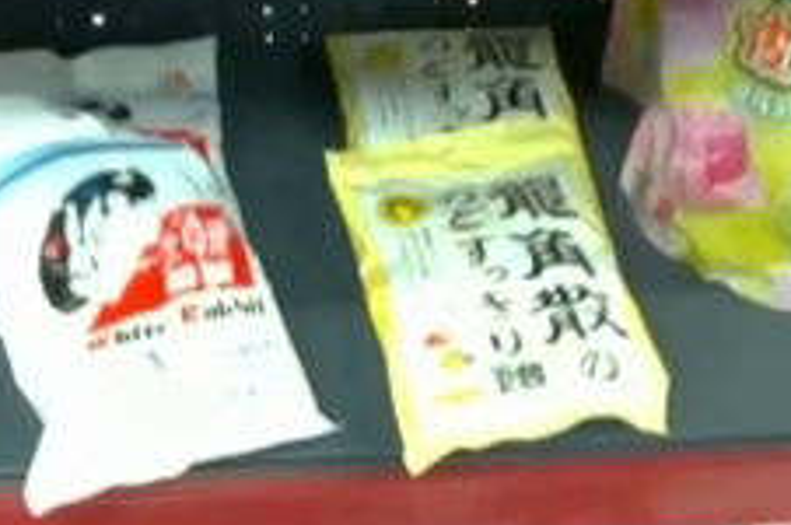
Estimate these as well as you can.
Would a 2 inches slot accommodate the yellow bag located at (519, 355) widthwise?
Nope

